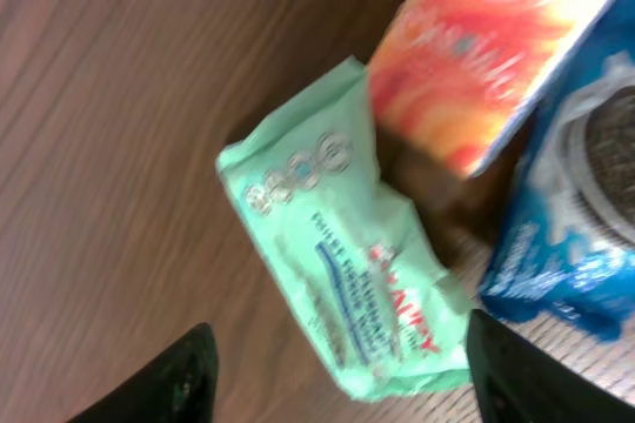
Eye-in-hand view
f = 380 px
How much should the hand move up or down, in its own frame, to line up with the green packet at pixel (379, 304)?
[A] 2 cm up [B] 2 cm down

B

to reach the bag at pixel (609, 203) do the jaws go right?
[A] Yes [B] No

A

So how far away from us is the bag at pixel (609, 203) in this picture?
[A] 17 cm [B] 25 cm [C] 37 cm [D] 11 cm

D

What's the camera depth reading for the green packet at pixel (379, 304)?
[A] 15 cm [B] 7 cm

A

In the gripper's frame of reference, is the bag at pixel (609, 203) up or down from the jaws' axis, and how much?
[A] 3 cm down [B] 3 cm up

B

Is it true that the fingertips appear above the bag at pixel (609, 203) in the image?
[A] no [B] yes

A

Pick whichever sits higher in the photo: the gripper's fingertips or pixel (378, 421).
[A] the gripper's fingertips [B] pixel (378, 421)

A

